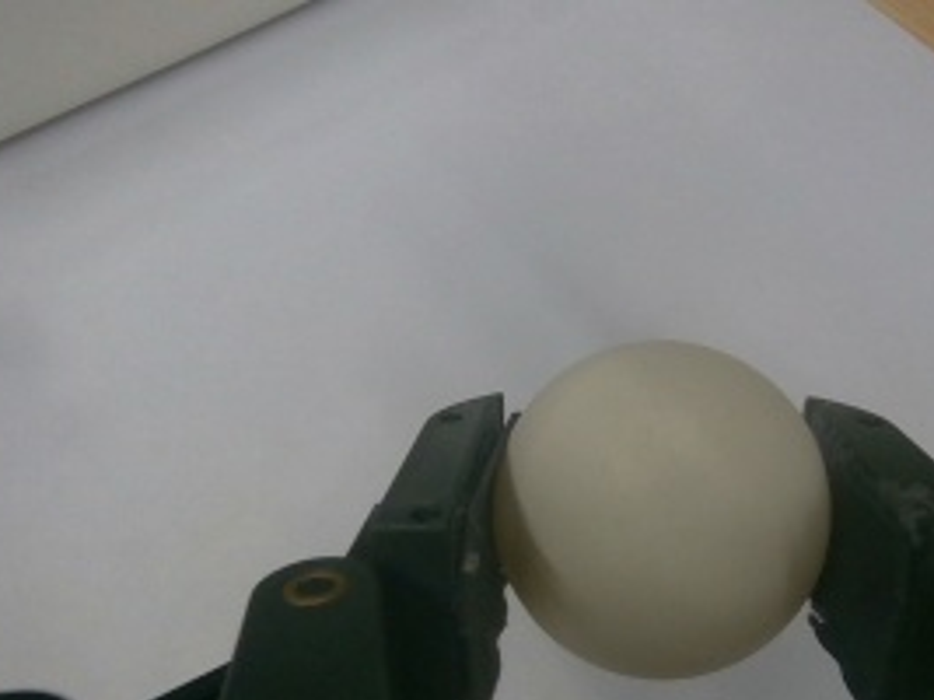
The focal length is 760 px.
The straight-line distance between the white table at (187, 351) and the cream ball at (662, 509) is 22.3 centimetres.
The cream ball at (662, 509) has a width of 3.7 centimetres.
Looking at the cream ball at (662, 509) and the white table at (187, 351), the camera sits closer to the cream ball.
